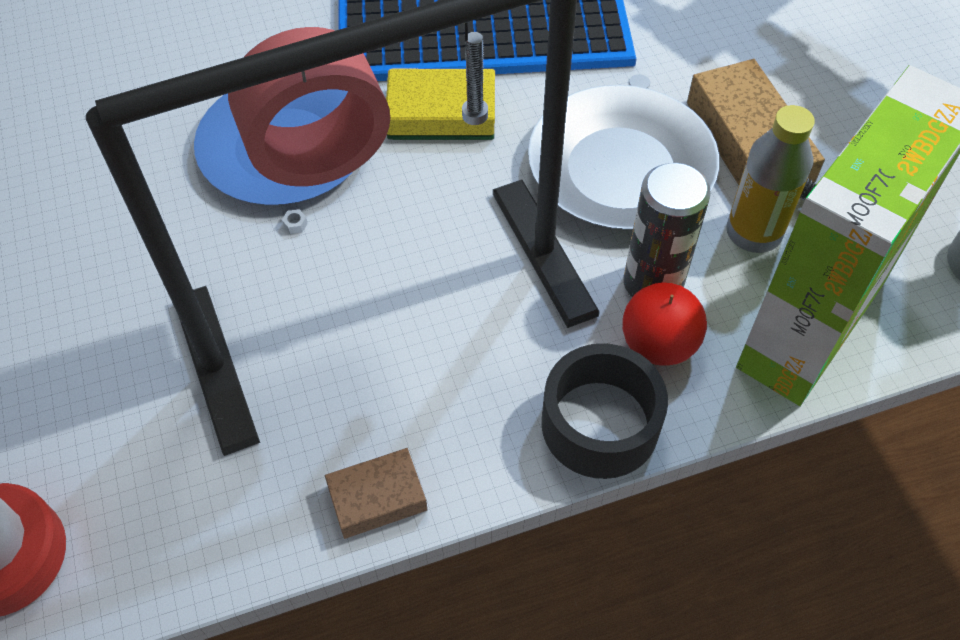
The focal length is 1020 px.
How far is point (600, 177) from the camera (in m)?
0.956
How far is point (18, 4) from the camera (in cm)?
109.6
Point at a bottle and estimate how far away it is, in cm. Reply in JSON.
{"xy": [772, 182], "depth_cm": 83.4}
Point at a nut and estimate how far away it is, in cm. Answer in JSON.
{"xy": [296, 226], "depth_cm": 91.9}
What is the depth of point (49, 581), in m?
0.746
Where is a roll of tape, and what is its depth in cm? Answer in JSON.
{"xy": [321, 139], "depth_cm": 72.8}
